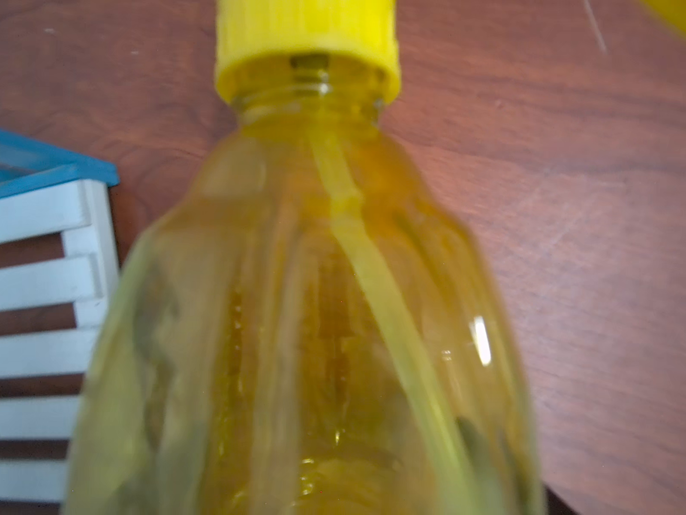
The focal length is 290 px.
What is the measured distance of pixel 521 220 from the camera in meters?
0.123

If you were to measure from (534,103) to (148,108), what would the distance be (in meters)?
0.177

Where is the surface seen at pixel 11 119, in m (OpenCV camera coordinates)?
(-0.185, -0.072, 0.155)

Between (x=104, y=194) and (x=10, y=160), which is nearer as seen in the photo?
(x=10, y=160)

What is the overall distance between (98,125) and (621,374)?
26.6 centimetres

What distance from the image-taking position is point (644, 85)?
0.116 meters

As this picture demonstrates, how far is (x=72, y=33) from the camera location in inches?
5.83

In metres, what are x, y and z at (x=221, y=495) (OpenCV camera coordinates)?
(-0.032, 0.058, 0.072)

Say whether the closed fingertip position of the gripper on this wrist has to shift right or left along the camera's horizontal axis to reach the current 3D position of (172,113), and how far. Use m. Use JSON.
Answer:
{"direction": "left", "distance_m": 0.081}

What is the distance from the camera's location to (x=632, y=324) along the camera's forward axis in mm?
120

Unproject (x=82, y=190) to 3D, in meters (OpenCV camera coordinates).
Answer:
(-0.117, -0.028, 0.125)

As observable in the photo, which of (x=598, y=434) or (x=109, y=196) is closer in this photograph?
(x=598, y=434)

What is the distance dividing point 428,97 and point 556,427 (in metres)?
0.142

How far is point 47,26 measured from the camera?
0.491ft

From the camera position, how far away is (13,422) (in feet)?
0.466

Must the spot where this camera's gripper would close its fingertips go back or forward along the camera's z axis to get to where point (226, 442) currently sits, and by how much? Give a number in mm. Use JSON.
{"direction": "back", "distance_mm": 24}

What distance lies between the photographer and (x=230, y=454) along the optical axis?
70 millimetres

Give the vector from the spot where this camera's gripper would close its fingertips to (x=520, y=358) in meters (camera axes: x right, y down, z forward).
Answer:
(0.078, -0.013, 0.030)

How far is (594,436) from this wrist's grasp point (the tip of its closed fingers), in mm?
113

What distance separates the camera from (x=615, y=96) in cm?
11.7

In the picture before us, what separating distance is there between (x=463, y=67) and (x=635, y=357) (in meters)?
0.130

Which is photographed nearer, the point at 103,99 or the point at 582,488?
the point at 582,488

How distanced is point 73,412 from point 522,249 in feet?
0.724

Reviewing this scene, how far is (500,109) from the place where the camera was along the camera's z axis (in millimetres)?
123

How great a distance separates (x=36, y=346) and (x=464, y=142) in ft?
0.729
